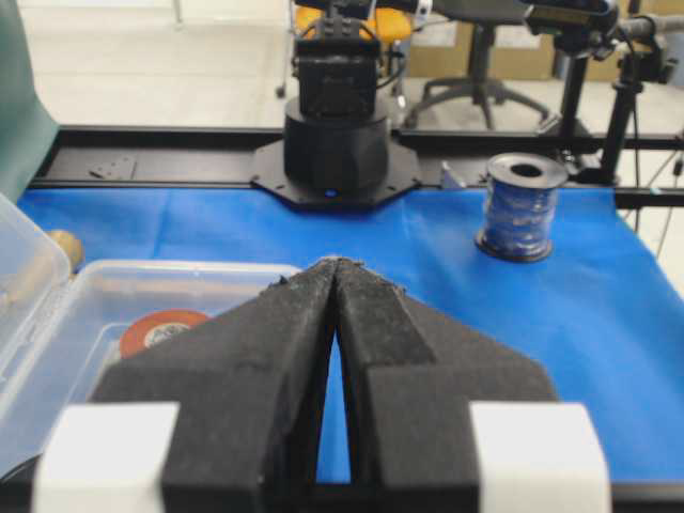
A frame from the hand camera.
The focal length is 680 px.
farther item, the spot at pixel 330,159 vs the spot at pixel 377,404: the spot at pixel 330,159
farther item, the spot at pixel 267,308 vs the spot at pixel 398,364: the spot at pixel 267,308
farther item, the spot at pixel 358,60 vs the spot at pixel 449,375: the spot at pixel 358,60
camera range to the spot at pixel 477,357: 9.5 cm
